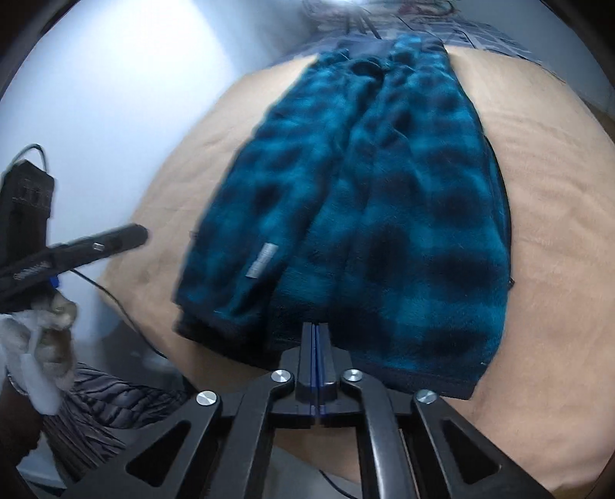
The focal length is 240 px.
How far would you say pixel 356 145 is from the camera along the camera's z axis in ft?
0.671

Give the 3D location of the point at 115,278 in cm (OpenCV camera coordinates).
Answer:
(-38.4, 3.1, 36.0)

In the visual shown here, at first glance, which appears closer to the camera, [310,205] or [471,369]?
[471,369]

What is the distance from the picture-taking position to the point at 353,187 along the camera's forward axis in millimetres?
186

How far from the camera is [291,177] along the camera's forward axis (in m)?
0.216

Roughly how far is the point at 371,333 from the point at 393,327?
0.048ft

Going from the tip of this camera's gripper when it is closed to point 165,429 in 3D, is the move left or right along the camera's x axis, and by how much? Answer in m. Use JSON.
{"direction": "left", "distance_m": 0.044}

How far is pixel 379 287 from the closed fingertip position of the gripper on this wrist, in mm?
53

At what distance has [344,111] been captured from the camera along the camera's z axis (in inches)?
9.17

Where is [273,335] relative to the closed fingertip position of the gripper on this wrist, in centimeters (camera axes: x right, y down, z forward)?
(-2.5, 1.5, 3.3)

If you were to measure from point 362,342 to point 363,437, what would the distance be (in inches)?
3.40

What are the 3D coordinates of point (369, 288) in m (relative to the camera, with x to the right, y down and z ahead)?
(0.040, 0.016, 0.148)

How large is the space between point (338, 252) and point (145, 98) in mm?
591

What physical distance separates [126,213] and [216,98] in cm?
40.2

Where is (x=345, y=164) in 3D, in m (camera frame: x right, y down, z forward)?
(0.035, -0.090, 0.200)

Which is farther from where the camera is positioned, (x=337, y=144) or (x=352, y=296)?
(x=337, y=144)

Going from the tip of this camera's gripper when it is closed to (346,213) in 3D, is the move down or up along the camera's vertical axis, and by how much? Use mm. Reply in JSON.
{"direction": "up", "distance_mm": 75}

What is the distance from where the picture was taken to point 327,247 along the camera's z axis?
0.167m

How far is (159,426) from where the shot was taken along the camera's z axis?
5.0cm

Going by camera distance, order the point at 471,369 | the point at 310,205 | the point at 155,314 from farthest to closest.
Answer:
the point at 155,314
the point at 310,205
the point at 471,369

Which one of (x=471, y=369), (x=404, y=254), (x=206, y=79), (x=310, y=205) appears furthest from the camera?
(x=206, y=79)

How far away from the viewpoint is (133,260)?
351mm

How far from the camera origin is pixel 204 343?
0.204 m

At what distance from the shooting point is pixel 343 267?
160 millimetres

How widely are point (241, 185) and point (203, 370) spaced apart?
7.95 inches

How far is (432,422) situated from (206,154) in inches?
19.01

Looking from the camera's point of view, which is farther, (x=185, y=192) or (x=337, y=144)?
(x=185, y=192)
